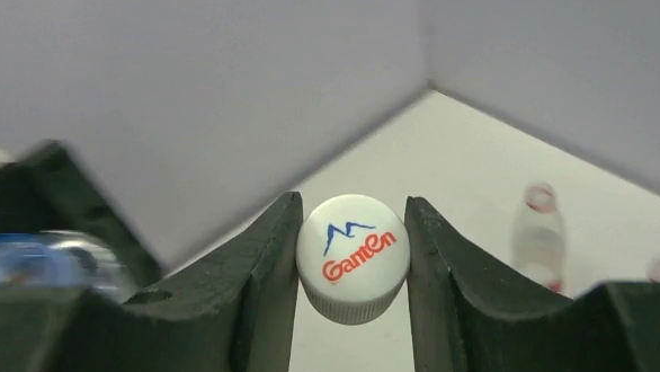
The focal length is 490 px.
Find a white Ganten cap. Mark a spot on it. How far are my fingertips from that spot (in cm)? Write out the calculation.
Where the fingertips would meet: pixel (352, 202), depth ≈ 14.9 cm
White Ganten cap: pixel (351, 258), depth ≈ 12.1 cm
Forward = object depth − fingertip depth = 12.1 − 14.9 = -2.8 cm
Right of the fingertips ≈ 0.0 cm
Down from the fingertips ≈ 1.0 cm
Total distance = √(forward² + right² + down²) = √((-2.8)² + 0.0² + 1.0²) = 3.0 cm
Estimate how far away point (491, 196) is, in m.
0.823
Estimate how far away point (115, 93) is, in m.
0.699
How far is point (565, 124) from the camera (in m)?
0.842
